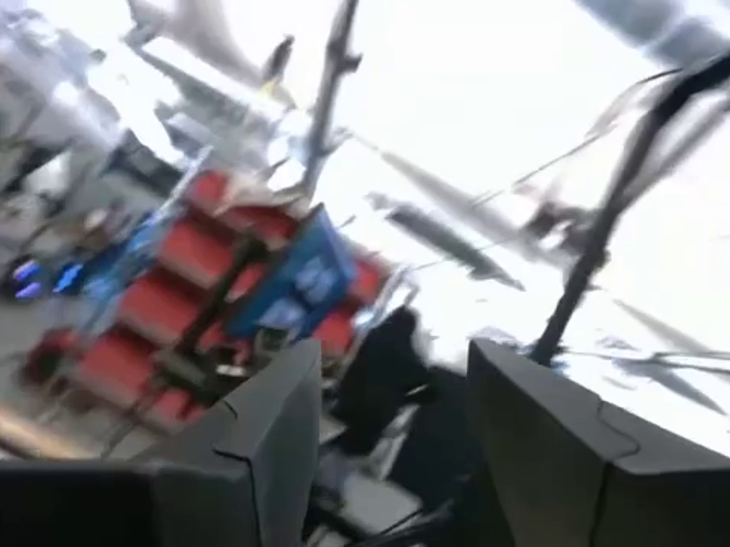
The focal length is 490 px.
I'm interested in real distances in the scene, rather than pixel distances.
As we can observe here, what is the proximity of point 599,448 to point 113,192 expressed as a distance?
5.485 meters

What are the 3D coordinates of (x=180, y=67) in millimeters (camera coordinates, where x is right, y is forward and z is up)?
(-1630, 4282, 1816)

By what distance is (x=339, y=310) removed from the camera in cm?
283.9

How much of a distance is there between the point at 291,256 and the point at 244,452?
118.6 cm

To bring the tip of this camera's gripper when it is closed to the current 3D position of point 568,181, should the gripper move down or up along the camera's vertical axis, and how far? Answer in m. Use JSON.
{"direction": "up", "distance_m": 0.741}

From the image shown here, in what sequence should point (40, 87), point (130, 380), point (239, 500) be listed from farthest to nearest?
point (40, 87)
point (130, 380)
point (239, 500)

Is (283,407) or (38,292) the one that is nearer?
(283,407)

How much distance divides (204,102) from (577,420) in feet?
15.959

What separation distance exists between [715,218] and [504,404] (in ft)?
13.316

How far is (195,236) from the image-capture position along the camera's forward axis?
253.1 cm

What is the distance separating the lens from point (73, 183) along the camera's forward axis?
463.5 centimetres

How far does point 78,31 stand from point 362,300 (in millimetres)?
3739

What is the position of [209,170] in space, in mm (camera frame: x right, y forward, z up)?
(-827, 2584, 543)

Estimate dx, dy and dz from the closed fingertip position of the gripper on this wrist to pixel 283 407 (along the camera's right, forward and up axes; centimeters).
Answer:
(-1.9, -3.5, 0.0)

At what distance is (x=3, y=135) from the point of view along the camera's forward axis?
374.0 centimetres

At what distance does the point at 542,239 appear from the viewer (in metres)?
4.573

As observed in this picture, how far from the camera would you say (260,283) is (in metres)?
1.198

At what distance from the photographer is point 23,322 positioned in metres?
4.135

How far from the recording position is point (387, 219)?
5.134 m

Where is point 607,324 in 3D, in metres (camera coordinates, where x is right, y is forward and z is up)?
(2.295, 4.728, -0.484)

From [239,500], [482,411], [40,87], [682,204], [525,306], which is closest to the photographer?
[239,500]

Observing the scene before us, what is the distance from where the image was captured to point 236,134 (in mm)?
4539

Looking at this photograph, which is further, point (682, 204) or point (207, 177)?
point (682, 204)

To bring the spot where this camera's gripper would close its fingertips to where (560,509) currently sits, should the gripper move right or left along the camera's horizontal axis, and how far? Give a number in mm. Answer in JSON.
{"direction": "right", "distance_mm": 21}

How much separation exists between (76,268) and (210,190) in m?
3.047

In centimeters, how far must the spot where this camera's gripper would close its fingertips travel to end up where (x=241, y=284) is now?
135.4
